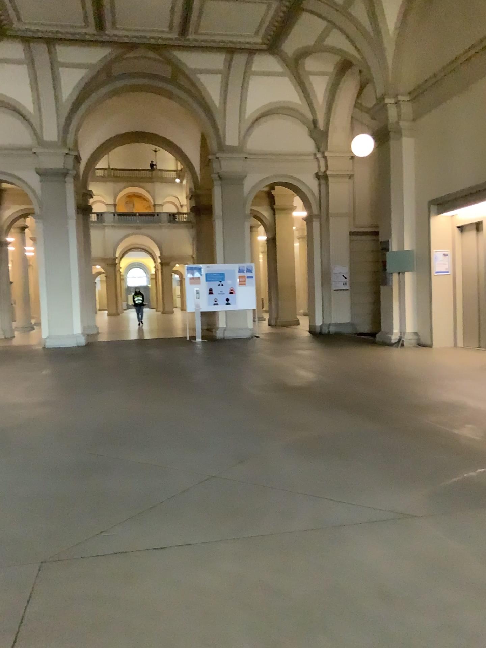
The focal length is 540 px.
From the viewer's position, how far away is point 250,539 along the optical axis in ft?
7.40

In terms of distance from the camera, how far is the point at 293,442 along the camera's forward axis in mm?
3723

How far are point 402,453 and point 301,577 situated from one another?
166 cm

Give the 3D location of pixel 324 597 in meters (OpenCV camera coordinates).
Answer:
(0.28, 0.94, 1.81)

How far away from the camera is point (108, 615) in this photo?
1.75m

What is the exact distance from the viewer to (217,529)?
7.76 feet

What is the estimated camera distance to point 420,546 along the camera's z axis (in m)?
2.14

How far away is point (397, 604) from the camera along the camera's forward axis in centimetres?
176

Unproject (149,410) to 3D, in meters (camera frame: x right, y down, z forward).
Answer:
(-0.83, 0.83, 4.82)

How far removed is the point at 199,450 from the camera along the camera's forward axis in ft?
11.8

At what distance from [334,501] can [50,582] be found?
1.34m

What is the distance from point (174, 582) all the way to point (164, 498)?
0.83 meters

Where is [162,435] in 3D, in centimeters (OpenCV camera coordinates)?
(-59, 88, 400)

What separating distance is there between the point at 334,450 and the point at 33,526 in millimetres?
1882

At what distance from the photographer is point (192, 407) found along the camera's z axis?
4.87 meters

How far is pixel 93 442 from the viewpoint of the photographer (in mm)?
3850
